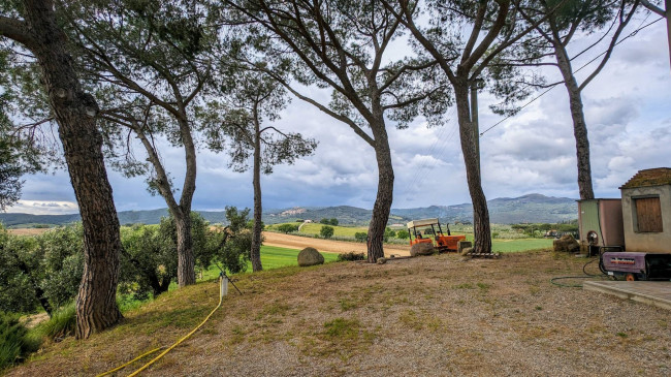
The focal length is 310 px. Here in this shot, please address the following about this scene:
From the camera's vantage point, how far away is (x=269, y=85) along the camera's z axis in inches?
554

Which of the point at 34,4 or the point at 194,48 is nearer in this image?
the point at 34,4

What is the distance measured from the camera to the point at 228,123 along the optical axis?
1424cm

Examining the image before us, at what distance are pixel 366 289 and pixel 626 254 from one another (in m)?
4.99

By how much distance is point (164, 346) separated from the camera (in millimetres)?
4160

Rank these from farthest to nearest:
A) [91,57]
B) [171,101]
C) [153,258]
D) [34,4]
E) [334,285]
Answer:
[153,258], [171,101], [91,57], [334,285], [34,4]

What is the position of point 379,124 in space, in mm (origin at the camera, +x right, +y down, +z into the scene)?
(1578, -2302, 10984)

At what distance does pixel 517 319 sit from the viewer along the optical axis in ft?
13.6

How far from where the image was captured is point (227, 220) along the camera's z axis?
1842 cm

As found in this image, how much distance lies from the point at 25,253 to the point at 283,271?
40.2ft

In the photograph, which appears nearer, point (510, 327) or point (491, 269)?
point (510, 327)

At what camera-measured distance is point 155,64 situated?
28.7 ft

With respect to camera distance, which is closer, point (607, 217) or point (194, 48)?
point (194, 48)

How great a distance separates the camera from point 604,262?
6.11 metres

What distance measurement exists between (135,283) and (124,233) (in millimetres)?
2686

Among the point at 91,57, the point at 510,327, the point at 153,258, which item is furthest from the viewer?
the point at 153,258

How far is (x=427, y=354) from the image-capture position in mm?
3254

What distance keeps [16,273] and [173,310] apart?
12.8 meters

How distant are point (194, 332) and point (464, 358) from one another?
3.77 meters

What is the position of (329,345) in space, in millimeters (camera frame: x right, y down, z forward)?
(-70, 1926, 3750)

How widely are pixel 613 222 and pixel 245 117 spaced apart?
572 inches

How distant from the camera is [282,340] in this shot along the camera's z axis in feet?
13.2

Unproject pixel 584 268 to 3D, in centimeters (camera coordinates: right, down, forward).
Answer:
(609, 194, 746)
